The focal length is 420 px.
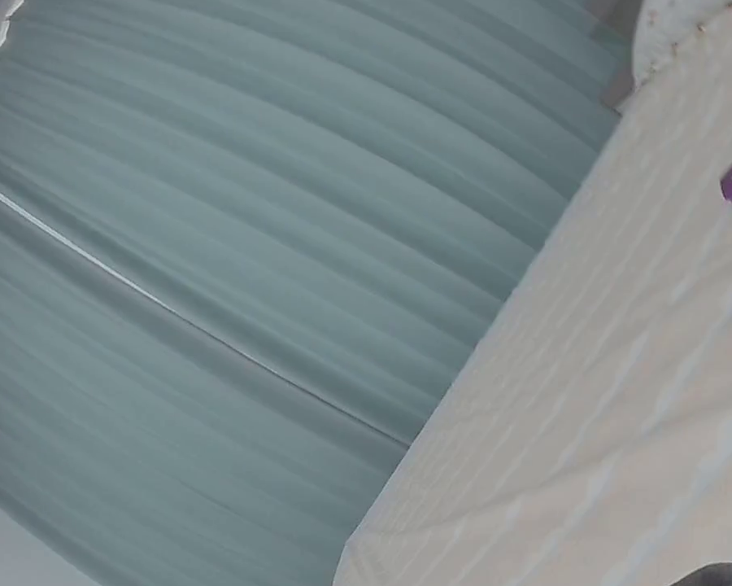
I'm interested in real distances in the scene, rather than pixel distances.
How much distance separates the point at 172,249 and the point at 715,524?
5.403ft

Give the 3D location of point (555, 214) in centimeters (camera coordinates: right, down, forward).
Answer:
(59.7, -27.5, 129.9)

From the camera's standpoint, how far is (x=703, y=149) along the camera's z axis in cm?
39.0

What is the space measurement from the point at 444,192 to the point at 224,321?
0.860 metres

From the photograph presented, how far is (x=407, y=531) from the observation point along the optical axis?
0.637 meters

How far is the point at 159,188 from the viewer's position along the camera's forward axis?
150.2cm

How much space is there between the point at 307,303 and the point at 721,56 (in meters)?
1.270

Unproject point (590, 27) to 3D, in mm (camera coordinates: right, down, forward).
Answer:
(704, -954, 1249)

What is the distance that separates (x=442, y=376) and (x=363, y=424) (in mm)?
337

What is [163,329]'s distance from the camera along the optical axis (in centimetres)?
154.8

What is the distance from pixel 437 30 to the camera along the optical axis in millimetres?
1320

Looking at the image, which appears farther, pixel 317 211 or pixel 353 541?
pixel 317 211

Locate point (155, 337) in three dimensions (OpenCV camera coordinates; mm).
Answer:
(-796, 136, 1555)

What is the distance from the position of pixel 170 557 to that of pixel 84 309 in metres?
1.137

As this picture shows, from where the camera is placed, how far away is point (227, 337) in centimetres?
149.4

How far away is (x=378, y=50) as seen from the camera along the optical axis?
1.349 meters

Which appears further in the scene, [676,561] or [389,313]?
[389,313]

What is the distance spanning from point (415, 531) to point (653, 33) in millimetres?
1117

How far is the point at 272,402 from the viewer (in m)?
1.510

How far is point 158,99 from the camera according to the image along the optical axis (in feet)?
4.839

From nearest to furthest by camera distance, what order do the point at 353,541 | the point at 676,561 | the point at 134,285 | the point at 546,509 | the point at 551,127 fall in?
1. the point at 676,561
2. the point at 546,509
3. the point at 353,541
4. the point at 551,127
5. the point at 134,285

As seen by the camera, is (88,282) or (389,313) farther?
(88,282)

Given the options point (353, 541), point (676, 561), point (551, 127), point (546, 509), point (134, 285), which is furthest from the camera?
point (134, 285)
